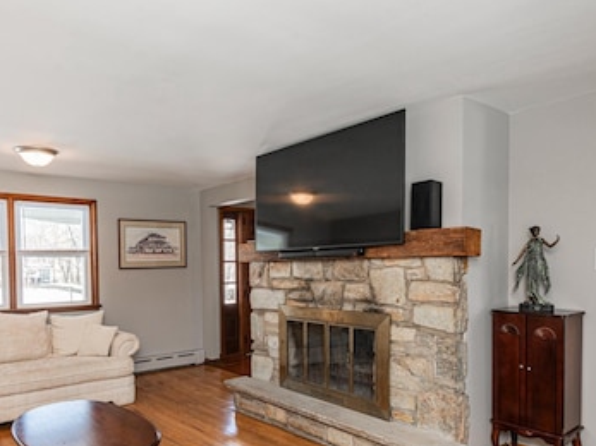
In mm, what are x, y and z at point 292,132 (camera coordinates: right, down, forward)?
(-63, -677, 3810)

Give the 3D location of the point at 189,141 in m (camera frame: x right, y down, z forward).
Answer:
(-0.90, -0.65, 3.91)

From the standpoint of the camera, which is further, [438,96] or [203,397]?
[203,397]

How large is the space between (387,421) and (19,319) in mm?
3471

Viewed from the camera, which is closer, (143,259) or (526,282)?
(526,282)

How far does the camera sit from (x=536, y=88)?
3.07 m

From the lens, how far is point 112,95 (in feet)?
9.26

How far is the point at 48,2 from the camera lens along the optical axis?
1817 millimetres

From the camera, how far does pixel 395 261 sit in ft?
10.8

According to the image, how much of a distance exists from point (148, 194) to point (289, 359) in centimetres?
295

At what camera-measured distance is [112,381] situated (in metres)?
4.25

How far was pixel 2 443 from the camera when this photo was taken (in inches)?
129

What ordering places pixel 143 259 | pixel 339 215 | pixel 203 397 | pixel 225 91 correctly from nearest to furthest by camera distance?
1. pixel 225 91
2. pixel 339 215
3. pixel 203 397
4. pixel 143 259

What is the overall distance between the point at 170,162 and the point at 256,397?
2351 mm

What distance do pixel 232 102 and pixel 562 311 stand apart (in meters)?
2.42

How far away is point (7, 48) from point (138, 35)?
0.63 meters

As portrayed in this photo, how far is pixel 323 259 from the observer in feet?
12.5

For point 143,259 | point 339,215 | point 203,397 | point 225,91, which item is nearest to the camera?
point 225,91

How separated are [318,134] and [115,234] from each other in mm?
2934

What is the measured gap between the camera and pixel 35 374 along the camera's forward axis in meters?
3.82

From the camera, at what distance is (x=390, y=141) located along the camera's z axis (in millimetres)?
3248

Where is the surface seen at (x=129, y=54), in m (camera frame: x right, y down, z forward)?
(-0.81, -0.80, 2.31)
